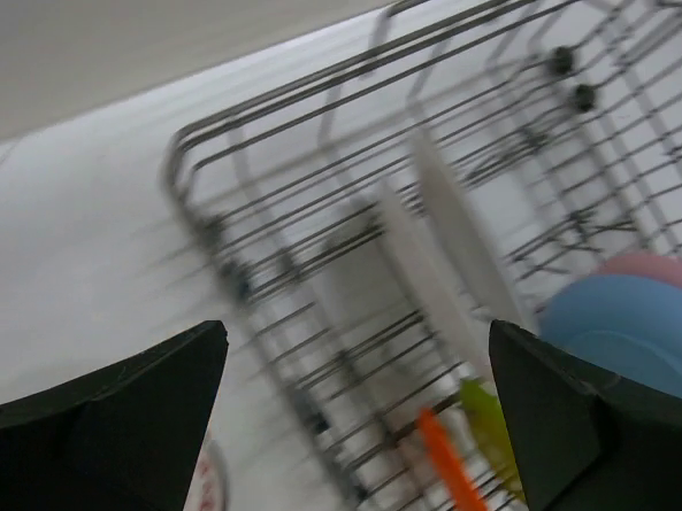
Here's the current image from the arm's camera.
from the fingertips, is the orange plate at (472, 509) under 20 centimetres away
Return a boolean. False
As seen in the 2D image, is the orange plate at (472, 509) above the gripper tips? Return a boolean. False
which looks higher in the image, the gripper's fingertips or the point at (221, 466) The gripper's fingertips
